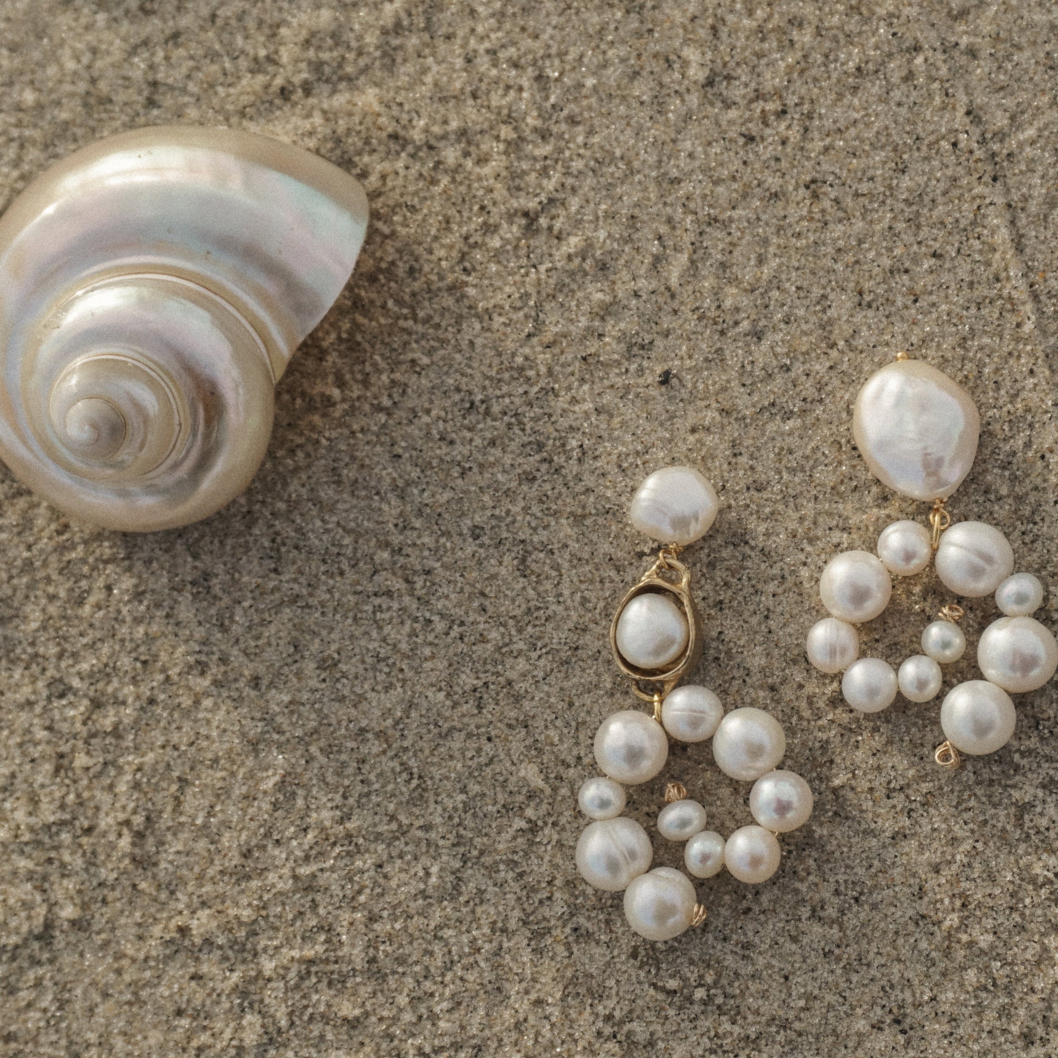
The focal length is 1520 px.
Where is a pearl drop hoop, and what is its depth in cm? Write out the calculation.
Position in the image: (678, 717)
Edges: (669, 467), (681, 930)
Apparent size = √((681 - 669)² + (930 - 467)²) = 463 px
Actual size ≈ 5.2 cm
Distance from the camera = focal length × actual size / apparent size = 1520 × 5.2 / 463 = 17.1 cm
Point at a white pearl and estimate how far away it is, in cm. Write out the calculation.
Position in the image: (916, 430)
Edges: (885, 366), (949, 495)
Apparent size = √((949 - 885)² + (495 - 366)²) = 144 px
Actual size ≈ 1.6 cm
Distance from the camera = focal length × actual size / apparent size = 1520 × 1.6 / 144 = 16.9 cm
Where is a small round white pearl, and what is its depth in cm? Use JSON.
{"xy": [674, 506], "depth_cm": 16.9}
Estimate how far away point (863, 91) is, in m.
0.171
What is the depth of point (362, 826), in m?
0.173
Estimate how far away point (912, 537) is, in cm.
16.9
